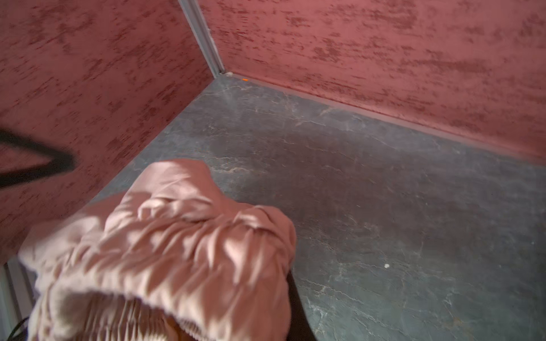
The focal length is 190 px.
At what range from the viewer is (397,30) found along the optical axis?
338 mm

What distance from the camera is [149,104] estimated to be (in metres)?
0.602

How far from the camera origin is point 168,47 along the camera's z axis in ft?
1.926

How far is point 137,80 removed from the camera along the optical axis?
1.817 feet

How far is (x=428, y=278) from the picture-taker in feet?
0.948

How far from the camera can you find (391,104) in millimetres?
450

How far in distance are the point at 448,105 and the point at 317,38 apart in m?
0.298

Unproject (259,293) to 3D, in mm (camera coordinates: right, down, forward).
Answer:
(-4, 44, 71)

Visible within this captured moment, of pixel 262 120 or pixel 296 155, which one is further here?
pixel 262 120

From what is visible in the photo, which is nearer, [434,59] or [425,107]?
[434,59]

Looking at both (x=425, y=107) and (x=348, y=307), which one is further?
(x=425, y=107)

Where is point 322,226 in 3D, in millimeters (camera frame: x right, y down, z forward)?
(99, 107, 360)

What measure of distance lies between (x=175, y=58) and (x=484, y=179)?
2.664 ft

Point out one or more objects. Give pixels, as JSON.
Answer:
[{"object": "pink cloth", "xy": [165, 253]}]

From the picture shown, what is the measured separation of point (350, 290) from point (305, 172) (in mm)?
216

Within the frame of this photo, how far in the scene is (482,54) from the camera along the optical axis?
298mm

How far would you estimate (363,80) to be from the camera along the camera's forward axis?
44.4 cm

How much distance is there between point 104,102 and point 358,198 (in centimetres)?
66.3
